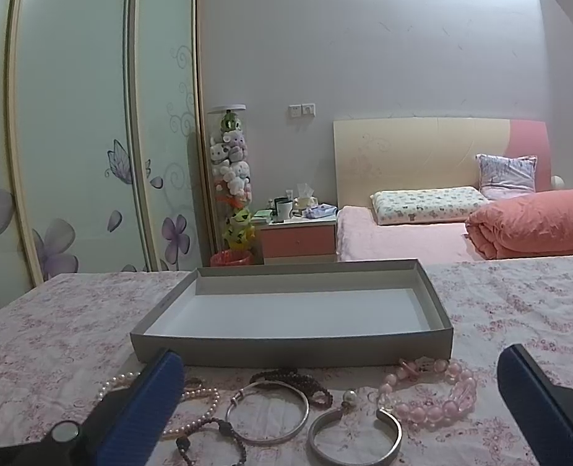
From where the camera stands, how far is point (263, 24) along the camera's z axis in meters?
2.285

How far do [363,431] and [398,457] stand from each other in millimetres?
38

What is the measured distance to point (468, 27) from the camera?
2084mm

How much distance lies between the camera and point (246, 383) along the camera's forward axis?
0.333 metres

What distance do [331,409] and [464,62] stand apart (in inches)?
99.42

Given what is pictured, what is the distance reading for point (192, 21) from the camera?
2.263 metres

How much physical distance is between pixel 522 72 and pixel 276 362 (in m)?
2.673

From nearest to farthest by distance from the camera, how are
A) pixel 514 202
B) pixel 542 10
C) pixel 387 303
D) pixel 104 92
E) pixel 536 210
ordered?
pixel 387 303, pixel 536 210, pixel 514 202, pixel 104 92, pixel 542 10

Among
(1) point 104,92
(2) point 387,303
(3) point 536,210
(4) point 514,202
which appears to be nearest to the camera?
(2) point 387,303

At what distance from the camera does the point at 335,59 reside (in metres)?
2.281

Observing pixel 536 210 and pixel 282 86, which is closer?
pixel 536 210

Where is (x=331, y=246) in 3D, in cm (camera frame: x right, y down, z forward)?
(25.9, 8.0, 219.6)

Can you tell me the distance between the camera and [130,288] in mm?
607

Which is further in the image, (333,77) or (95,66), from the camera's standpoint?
(333,77)

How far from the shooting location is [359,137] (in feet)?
7.609

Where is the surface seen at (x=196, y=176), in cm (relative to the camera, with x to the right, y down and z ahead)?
(-59.5, -36.9, 243.4)

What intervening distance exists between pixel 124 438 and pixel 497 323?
0.409 meters

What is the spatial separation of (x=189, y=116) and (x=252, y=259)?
99.8 cm

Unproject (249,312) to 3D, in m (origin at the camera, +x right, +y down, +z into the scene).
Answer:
(-0.049, 0.100, 0.477)

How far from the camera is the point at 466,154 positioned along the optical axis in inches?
87.39

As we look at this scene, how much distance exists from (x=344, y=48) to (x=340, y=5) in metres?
0.316

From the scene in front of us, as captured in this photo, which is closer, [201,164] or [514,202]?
[514,202]

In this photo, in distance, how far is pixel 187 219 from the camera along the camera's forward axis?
7.479ft
